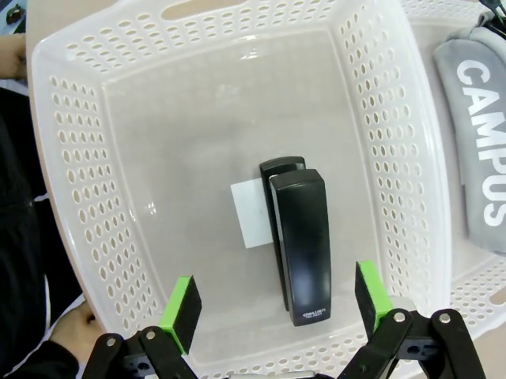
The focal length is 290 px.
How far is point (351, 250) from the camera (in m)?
0.223
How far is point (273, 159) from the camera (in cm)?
20.7
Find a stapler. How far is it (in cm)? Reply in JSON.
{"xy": [298, 253], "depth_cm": 16.3}
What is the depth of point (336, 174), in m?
0.213
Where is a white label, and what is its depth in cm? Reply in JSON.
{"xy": [251, 213], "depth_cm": 21.2}
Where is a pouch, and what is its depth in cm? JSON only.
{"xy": [480, 146], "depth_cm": 19.4}
